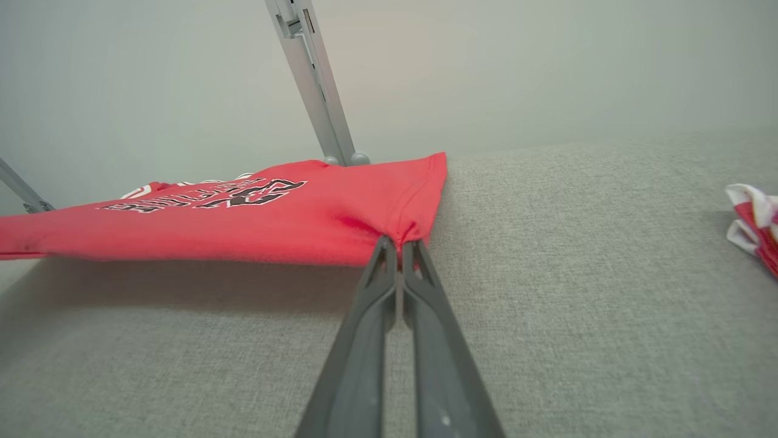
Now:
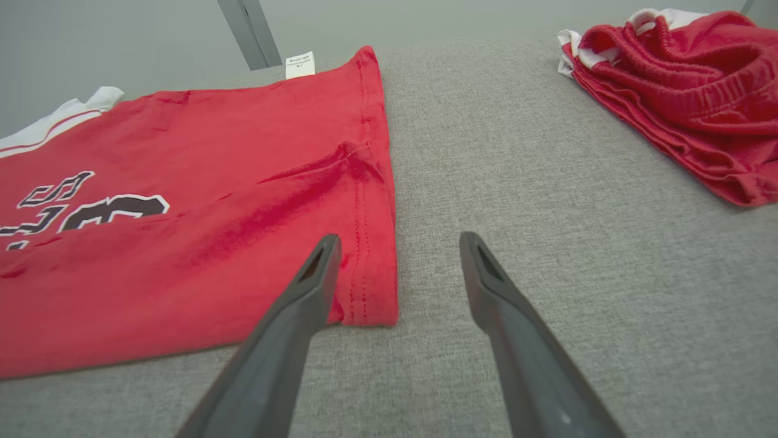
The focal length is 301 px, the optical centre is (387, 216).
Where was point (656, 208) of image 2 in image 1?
out of view
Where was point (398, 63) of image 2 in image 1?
[490, 195]
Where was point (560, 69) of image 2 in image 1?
[731, 236]
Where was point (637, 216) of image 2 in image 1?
out of view
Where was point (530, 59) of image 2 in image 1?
[678, 208]
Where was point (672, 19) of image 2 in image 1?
out of view
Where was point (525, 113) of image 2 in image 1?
[700, 323]
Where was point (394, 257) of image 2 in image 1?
moved
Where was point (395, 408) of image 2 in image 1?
out of view
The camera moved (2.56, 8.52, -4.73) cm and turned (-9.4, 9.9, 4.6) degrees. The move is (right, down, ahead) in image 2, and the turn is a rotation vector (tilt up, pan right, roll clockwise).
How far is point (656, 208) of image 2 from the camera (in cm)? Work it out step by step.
Match in image 1: out of view, so can't triangulate
Estimated depth ≈ 14.7 cm
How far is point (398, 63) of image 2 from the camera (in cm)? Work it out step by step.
Match in image 1: (490, 195)
Lens distortion: small
Corrected for the turn = (490, 195) rotated by (9.4, -9.9, -4.6) degrees = (433, 140)
Parallax in y = 140 - 63 = 77 px
Pixels from centre = 140 - 216 = -76 px
Depth = (focal length × move down - pixels from centre × move ahead) / parallax = (301 × 8.52 - (-76) × (-4.73)) / 77 = (2564.52 - 359.48) / 77 = 2205.04 / 77 = 28.6 cm
